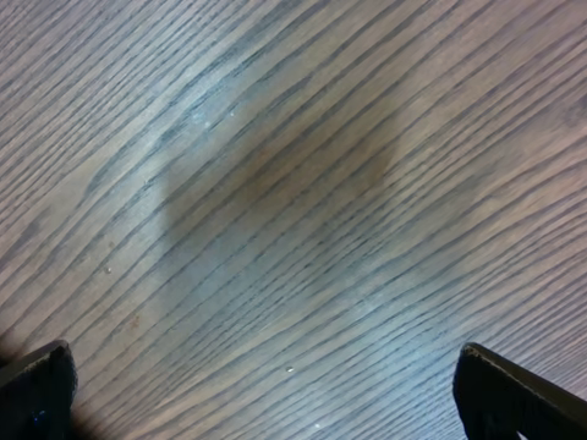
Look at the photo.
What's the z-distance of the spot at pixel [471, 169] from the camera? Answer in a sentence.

Judging by eye, the spot at pixel [471, 169] is 19.5 cm from the camera.

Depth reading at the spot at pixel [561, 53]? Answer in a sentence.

The spot at pixel [561, 53] is at a depth of 18.5 cm.

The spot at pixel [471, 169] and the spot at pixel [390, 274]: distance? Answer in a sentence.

The distance from the spot at pixel [471, 169] to the spot at pixel [390, 274] is 6.3 cm.

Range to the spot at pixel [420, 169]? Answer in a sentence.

The spot at pixel [420, 169] sits 19.3 cm from the camera.

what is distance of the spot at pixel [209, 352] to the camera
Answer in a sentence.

The spot at pixel [209, 352] has a depth from the camera of 20.9 cm.

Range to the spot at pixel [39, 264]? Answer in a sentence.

The camera sees the spot at pixel [39, 264] at a depth of 19.0 cm.

